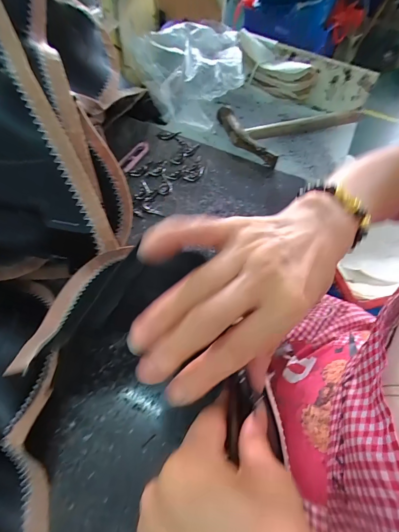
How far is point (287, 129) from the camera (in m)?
0.532
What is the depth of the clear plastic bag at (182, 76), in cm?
53.2
